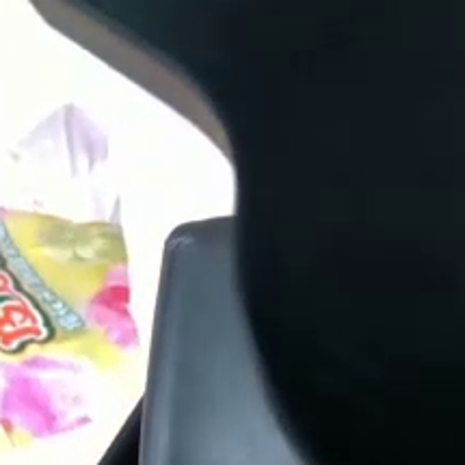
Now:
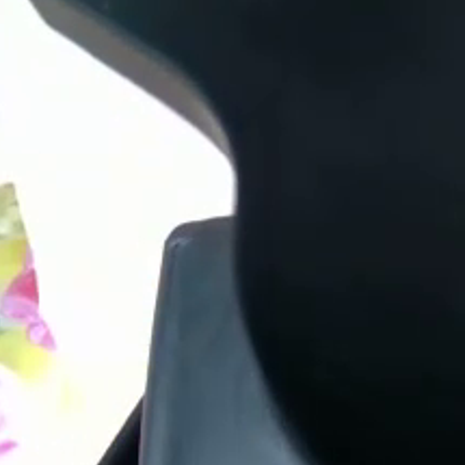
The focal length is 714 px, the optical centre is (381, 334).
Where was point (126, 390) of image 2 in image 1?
hidden
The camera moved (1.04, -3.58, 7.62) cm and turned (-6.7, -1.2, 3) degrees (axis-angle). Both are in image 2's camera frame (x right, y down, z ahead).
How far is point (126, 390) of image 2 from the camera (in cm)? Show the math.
Same point in image 1: hidden, so can't triangulate
Depth ≈ 27.6 cm
